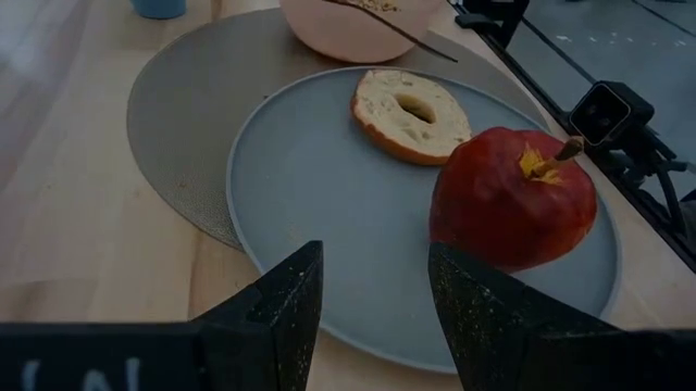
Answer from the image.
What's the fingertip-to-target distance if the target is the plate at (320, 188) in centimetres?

14.0 centimetres.

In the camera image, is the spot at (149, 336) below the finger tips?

Yes.

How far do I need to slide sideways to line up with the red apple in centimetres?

Right by 6.3 centimetres.

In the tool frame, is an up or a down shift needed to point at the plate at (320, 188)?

Down.

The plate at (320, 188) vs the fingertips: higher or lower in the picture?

Higher.

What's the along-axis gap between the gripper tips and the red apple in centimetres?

5.0 centimetres.

